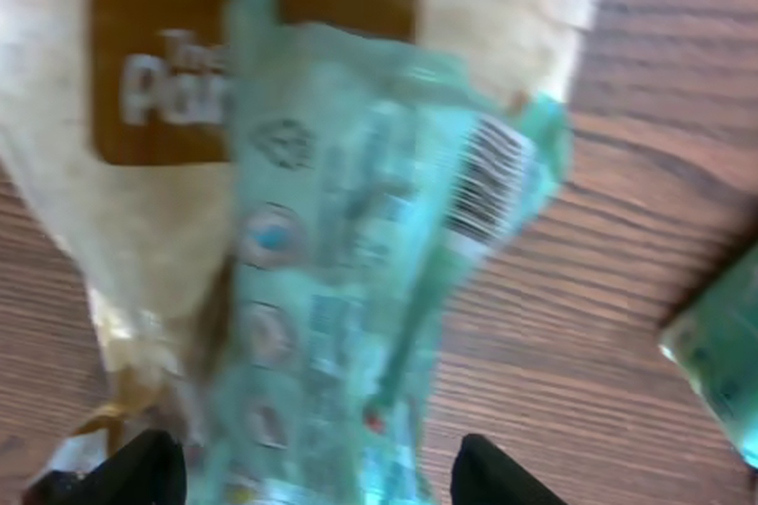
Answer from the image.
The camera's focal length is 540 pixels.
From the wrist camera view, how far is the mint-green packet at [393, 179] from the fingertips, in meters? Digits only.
0.054
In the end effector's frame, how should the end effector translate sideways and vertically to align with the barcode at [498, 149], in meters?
right: 0.038; up: 0.046
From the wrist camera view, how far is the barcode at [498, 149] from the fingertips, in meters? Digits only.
0.070
